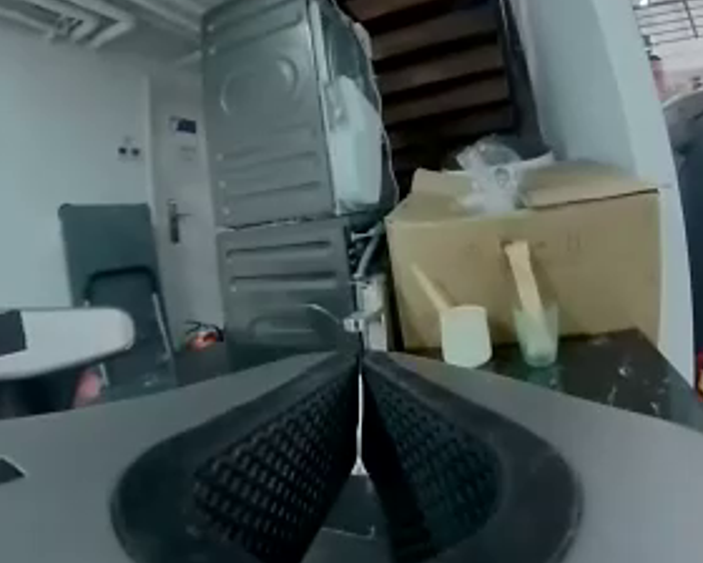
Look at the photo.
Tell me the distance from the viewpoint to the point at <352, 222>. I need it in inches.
The depth is 45.1 inches.

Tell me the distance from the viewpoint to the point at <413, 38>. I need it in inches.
The depth is 72.7 inches.

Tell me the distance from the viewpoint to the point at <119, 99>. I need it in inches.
The depth is 87.1 inches.

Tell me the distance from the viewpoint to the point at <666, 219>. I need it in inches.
The depth is 28.1 inches.

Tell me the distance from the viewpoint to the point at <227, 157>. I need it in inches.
The depth is 47.1 inches.

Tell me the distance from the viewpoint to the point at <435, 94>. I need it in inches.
The depth is 88.3 inches.

